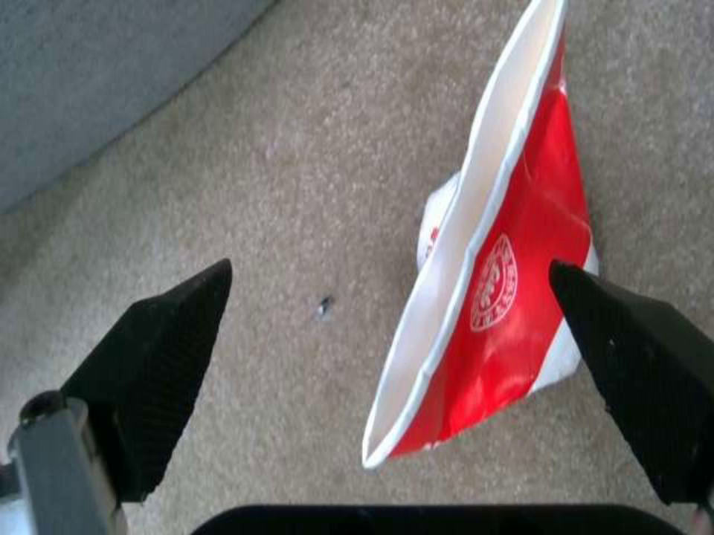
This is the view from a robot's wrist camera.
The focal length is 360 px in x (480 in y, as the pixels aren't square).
What is the depth value of the crushed red-and-white paper cup at pixel [512, 313]? Tell me briefly. Answer: Around 18.0 cm.
What is the depth value of point [675, 293]? Tell me briefly. Answer: Around 18.7 cm.
What is the depth value of point [467, 461]? Tell me briefly. Answer: Around 22.4 cm.
What is the depth value of point [293, 272]? Tell me briefly. Answer: Around 24.7 cm.
What is the depth value of point [212, 391]? Tell me briefly. Answer: Around 27.2 cm.
What is the depth value of point [548, 336]? Tell me briefly. Answer: Around 18.2 cm.
what's the real distance point [467, 461] to the crushed red-and-white paper cup at pixel [512, 313]
Tell me briefly. Answer: Estimated: 8.5 cm.
